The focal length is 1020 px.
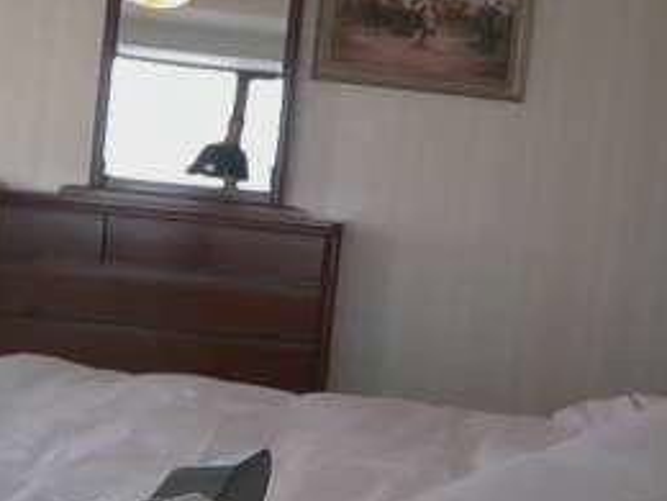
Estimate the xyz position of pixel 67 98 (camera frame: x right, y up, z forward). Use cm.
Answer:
(-92.6, 53.4, 368.3)

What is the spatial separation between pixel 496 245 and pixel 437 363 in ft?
1.596

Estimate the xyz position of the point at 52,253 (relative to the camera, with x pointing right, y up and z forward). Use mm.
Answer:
(-868, -7, 3279)

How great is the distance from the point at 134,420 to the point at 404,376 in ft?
7.642

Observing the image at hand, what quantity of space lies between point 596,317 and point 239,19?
1.688 metres

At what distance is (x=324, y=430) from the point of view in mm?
1519

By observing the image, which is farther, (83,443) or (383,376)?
(383,376)

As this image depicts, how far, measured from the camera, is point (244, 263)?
10.706 feet

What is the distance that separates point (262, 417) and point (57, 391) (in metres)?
0.331

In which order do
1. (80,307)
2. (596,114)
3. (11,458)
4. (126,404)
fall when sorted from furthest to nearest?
(596,114) > (80,307) > (126,404) > (11,458)

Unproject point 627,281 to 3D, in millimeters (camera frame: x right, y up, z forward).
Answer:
(1096, -116, 3693)

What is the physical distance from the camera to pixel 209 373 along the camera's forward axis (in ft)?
10.752

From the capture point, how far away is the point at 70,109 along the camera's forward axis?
3686mm

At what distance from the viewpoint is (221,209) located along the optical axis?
10.986ft

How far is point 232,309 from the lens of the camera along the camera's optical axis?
326.9 cm

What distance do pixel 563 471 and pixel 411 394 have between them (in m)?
2.915

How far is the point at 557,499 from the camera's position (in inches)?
31.11

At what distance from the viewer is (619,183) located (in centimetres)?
367.4

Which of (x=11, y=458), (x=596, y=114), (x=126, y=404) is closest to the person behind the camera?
(x=11, y=458)

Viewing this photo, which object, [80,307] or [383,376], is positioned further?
[383,376]

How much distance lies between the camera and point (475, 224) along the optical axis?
369.6cm

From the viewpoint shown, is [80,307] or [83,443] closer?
[83,443]

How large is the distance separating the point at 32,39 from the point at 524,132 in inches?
69.95
